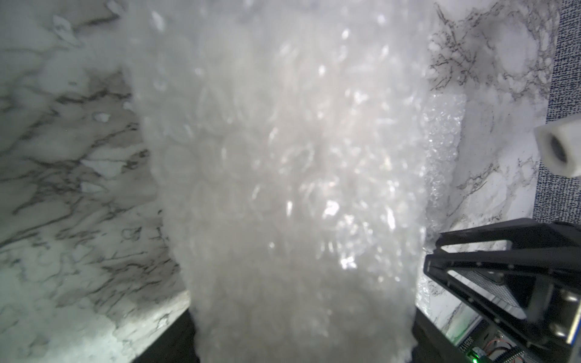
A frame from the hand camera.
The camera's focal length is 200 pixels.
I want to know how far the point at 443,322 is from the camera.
10.0 in
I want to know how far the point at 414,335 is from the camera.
2.8 in
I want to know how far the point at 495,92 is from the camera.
8.3 in
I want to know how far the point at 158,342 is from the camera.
2.5 in
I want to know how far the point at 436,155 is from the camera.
7.0 in
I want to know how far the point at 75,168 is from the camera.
3.0 in
